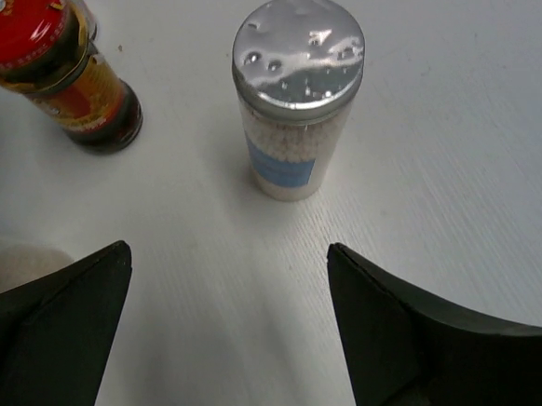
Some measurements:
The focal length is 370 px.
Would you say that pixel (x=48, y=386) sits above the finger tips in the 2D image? No.
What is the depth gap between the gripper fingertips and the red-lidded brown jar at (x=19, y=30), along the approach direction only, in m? Approx. 0.106 meters.
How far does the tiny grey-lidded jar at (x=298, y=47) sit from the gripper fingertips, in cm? The gap is 9.0 centimeters.
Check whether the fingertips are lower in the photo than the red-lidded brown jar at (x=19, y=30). Yes.
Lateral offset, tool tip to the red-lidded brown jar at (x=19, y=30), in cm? Around 11.0 centimeters left.
